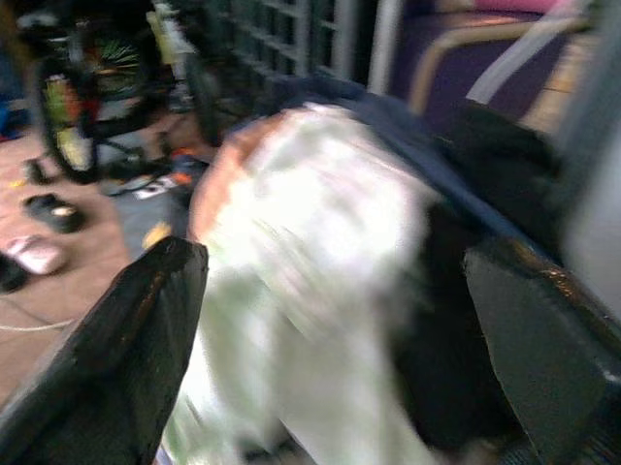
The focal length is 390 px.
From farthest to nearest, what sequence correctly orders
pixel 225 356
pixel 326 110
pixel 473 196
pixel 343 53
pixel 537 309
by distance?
pixel 343 53
pixel 326 110
pixel 473 196
pixel 225 356
pixel 537 309

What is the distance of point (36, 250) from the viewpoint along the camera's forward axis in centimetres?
110.2

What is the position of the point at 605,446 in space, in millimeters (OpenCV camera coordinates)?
(45, 33, 60)

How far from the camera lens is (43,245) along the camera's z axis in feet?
3.661

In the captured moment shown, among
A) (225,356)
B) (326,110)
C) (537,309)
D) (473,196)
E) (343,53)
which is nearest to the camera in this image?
(537,309)

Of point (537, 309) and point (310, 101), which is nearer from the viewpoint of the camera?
point (537, 309)

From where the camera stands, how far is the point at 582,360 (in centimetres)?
6.2

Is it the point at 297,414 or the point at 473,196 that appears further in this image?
the point at 473,196

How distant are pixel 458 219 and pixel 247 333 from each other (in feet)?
0.504

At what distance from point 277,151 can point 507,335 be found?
9.38 inches

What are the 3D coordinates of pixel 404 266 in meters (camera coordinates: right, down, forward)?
(0.053, 0.023, 0.225)

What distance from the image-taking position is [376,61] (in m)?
1.167

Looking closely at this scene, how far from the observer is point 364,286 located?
22.2 cm

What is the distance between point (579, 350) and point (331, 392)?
169 millimetres

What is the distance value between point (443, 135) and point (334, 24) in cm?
96.3

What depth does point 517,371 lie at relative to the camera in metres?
0.081

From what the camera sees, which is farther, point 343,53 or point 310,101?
point 343,53

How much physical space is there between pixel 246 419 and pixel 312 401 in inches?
1.41

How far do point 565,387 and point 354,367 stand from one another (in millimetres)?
162

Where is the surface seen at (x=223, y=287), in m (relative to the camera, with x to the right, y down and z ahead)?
(-0.048, 0.032, 0.212)

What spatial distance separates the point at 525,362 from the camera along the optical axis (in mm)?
77

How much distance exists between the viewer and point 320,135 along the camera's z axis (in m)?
0.307

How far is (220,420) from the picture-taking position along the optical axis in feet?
0.673
